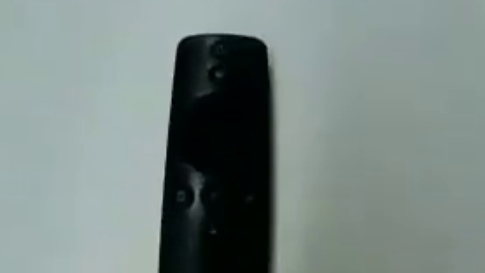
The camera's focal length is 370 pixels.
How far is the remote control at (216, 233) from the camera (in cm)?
12.3
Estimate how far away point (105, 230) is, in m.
0.147
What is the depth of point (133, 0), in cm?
18.3
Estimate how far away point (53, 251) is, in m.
0.146
